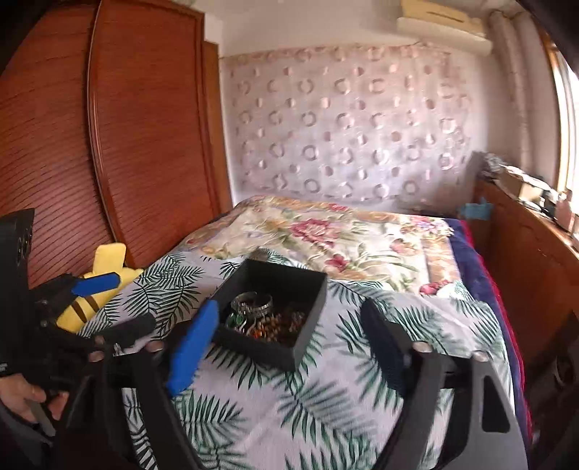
Operator: Please tell me the depth of the spot at pixel (326, 161) as seen from the camera. In feet, please.
Robot: 6.3 feet
Operator: Tell me the distance between the spot at pixel (326, 161) and the spot at pixel (136, 358). In feet, please.
Robot: 6.7 feet
Operator: Of the spot at pixel (235, 197) and the spot at pixel (427, 93), which has the smaller depth?
Robot: The spot at pixel (427, 93)
Operator: How far apart, point to point, are the spot at pixel (427, 93) and the spot at pixel (430, 222) (feet)?
Robot: 3.8 feet
Operator: How much deeper does the spot at pixel (254, 107) sit in the image than the spot at pixel (136, 358) (feet)?
Robot: 5.9 feet
Operator: What depth would a depth sensor at the camera report for the spot at pixel (199, 137) (feet)?
Robot: 3.7 feet
